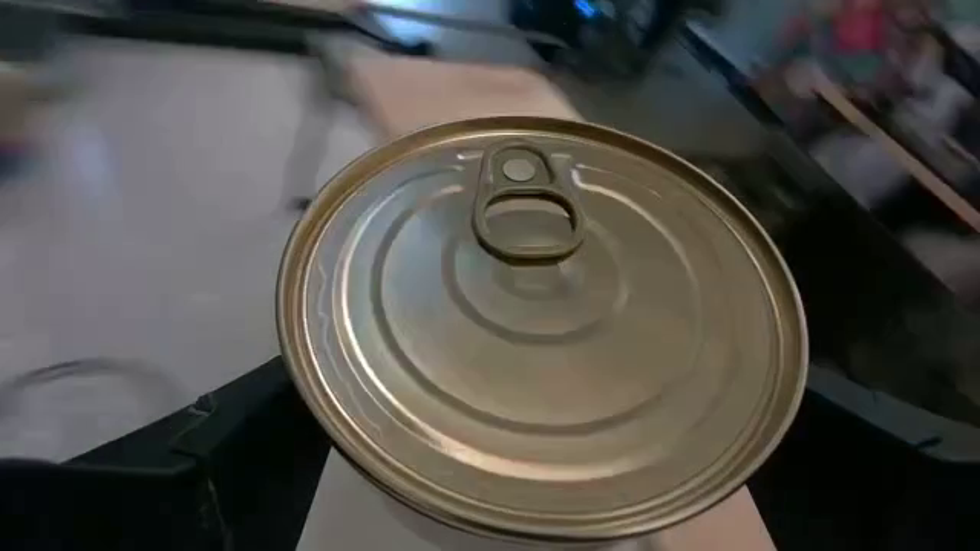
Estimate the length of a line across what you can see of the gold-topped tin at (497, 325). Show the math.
Physical size ≈ 8.4 cm
Edge pixels: (277, 308), (805, 349)
Apparent size = √((805 − 277)² + (349 − 308)²) = 530 px
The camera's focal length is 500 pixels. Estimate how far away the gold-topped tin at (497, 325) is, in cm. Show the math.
Depth = focal length × physical size / apparent size = 500 × 8.4 / 530 = 7.9 cm
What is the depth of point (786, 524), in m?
0.08
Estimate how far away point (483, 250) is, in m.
0.09
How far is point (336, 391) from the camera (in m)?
0.07
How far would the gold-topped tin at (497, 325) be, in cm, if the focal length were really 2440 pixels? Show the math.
Depth = focal length × physical size / apparent size = 2440 × 8.4 / 530 = 38.7 cm
